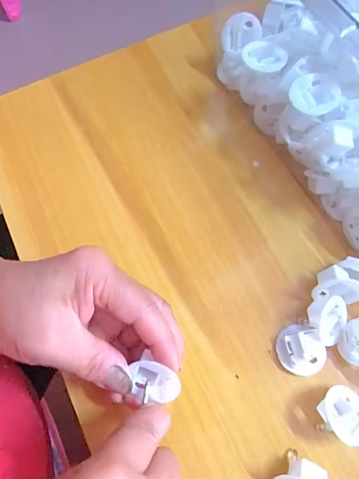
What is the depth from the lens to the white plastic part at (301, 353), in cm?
24.6
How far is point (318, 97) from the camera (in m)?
0.247
